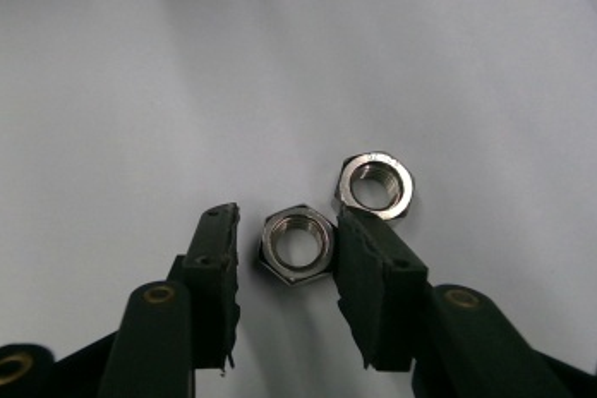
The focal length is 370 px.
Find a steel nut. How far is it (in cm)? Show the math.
Position in the image: (299, 218)
Edges: (297, 206), (297, 283)
Span in pixels = 283 - 206 = 77 px
Actual span ≈ 2.2 cm
Depth = focal length × actual span / span in pixels = 370 × 2.2 / 77 = 10.6 cm
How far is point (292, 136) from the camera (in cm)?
12.6
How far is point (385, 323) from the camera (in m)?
0.068
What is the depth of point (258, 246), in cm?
11.6
